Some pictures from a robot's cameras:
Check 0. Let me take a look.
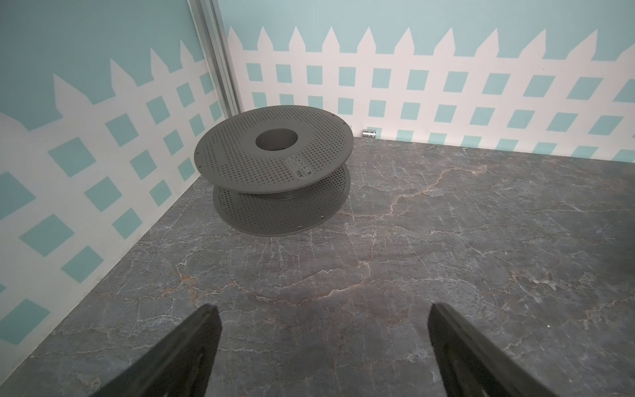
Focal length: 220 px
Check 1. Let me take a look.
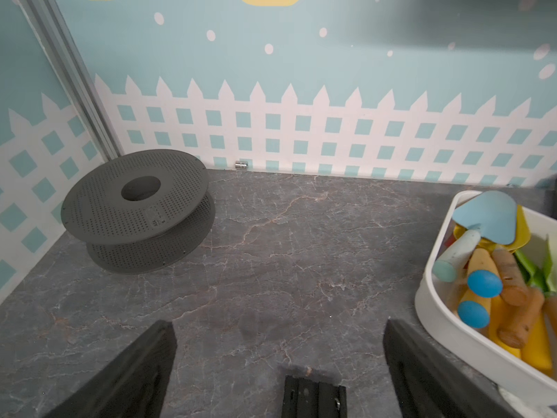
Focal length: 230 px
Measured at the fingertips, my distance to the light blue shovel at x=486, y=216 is 39 cm.
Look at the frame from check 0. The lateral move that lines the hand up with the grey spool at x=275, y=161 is 5 cm left.
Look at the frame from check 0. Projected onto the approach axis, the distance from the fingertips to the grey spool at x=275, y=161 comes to 17 cm.
